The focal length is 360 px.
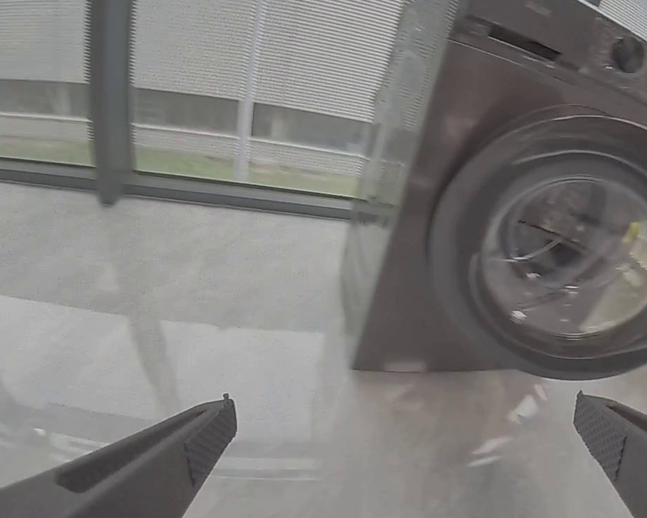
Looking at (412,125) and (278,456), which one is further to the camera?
(278,456)

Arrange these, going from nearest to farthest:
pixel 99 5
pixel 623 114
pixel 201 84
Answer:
pixel 623 114, pixel 99 5, pixel 201 84

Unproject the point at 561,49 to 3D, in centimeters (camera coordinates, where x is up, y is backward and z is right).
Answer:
(28.8, -37.9, 32.0)

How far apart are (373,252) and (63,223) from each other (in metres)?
1.028

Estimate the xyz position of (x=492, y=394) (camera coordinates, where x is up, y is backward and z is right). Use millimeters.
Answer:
(-348, -816, 405)

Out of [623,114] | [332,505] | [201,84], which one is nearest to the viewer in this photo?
[623,114]

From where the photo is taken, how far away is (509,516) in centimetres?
57.5

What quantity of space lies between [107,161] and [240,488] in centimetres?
102.9

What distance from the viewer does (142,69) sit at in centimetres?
106.9

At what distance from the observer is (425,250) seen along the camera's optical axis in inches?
23.98

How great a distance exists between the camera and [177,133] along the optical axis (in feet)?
3.997

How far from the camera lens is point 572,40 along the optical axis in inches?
14.63

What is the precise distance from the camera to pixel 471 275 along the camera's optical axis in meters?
0.602

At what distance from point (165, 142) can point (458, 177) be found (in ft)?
3.625

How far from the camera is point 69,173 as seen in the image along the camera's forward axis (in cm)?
121.4

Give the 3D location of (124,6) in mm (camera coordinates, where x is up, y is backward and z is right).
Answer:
(733, -903, -644)

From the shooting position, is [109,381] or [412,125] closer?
[412,125]

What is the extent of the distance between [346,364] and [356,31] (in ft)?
3.229

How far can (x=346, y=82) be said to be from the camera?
3.699ft

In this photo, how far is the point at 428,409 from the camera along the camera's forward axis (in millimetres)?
775

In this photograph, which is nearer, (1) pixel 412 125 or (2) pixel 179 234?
(1) pixel 412 125

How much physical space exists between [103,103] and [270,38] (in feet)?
1.804

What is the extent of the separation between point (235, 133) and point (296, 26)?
1.373ft
